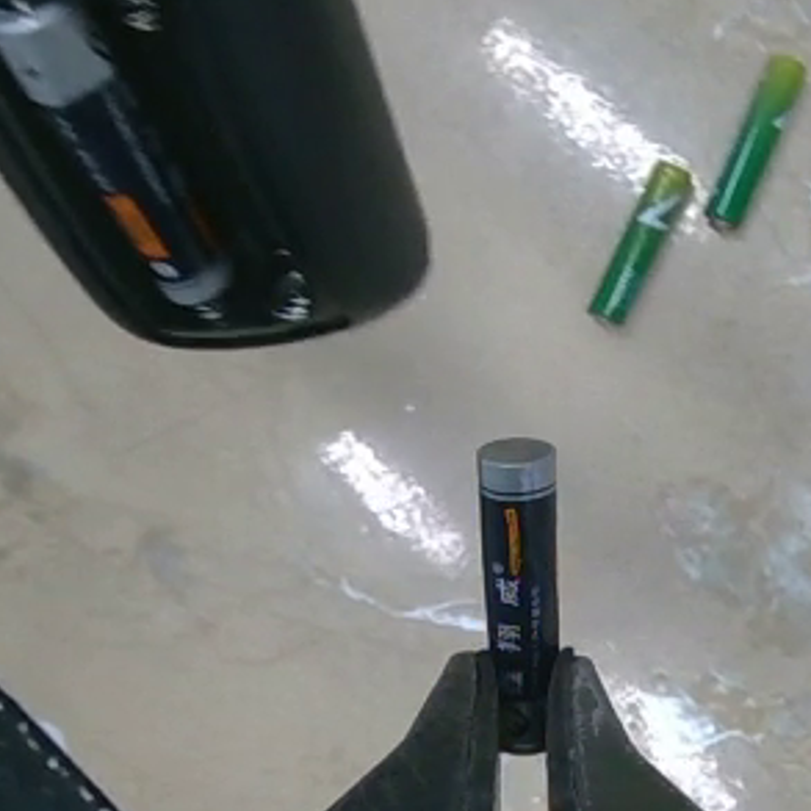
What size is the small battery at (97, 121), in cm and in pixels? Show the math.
Real span ≈ 4.0 cm
Edge pixels: (19, 4), (216, 298)
Span in the image = √((216 - 19)² + (298 - 4)²) = 354 px
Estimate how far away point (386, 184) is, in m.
0.13
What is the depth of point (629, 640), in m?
0.30
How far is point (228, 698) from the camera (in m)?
0.33
